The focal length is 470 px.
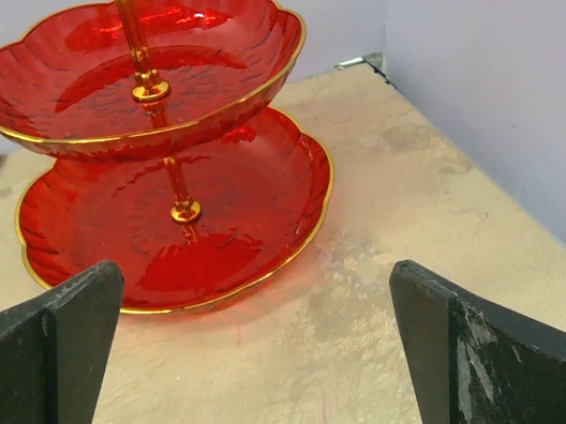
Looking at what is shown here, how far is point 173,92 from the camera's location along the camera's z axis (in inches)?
11.35

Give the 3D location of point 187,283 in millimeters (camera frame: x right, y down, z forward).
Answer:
(-66, 49, 317)

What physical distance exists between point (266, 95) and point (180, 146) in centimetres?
4.9

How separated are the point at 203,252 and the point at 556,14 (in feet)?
0.95

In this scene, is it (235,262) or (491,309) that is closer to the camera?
(491,309)

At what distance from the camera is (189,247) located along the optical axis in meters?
0.34

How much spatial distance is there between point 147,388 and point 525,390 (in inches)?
9.20

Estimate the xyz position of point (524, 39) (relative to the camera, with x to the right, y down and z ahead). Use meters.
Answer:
(0.177, -0.127, 0.352)

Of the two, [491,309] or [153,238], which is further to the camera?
[153,238]

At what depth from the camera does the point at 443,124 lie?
0.47 metres

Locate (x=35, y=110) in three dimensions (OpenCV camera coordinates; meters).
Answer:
(-0.145, -0.059, 0.265)

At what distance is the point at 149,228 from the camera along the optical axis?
35.9 cm

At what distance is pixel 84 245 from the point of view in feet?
1.14

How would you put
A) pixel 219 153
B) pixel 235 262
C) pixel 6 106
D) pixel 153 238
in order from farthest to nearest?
pixel 219 153 > pixel 153 238 > pixel 235 262 > pixel 6 106

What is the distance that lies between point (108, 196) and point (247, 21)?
183mm

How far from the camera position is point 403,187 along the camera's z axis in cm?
38.1

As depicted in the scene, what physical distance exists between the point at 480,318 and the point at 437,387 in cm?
2.8

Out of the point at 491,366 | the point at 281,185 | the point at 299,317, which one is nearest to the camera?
the point at 491,366

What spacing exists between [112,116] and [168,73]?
2.13 inches

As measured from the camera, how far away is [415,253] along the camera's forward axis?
0.33 m

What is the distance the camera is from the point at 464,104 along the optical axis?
43.7 centimetres

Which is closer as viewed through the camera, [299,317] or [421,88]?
[299,317]

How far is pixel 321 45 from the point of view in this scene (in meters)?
0.54
